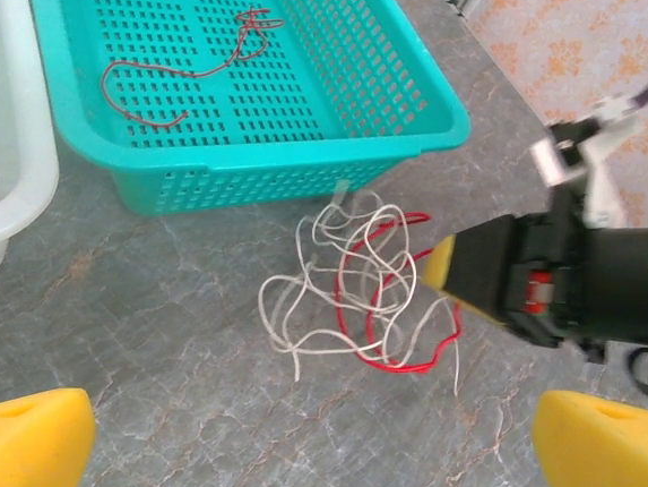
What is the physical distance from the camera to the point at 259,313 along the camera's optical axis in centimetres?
30.2

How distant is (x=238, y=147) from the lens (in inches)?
8.98

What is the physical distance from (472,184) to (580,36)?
0.32 metres

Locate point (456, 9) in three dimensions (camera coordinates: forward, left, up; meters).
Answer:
(0.703, -0.207, 0.366)

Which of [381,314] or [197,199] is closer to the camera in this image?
[197,199]

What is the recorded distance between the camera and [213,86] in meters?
0.39

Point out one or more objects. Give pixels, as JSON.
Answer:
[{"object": "red-brown cable", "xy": [145, 66]}, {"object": "white cable", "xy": [262, 302]}, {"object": "red cable", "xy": [407, 368]}]

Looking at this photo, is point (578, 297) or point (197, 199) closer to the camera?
point (578, 297)

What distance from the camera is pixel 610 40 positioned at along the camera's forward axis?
58.0cm

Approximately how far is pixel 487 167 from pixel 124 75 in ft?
1.21

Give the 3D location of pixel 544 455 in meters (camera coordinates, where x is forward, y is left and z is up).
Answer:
(0.093, -0.046, -0.044)

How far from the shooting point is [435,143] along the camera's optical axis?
11.58 inches

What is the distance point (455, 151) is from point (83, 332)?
390mm

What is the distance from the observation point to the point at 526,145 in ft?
1.77

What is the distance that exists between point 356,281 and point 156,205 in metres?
0.16

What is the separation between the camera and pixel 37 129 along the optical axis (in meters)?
0.19

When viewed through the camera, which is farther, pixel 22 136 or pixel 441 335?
pixel 441 335

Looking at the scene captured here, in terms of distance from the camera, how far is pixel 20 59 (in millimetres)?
204
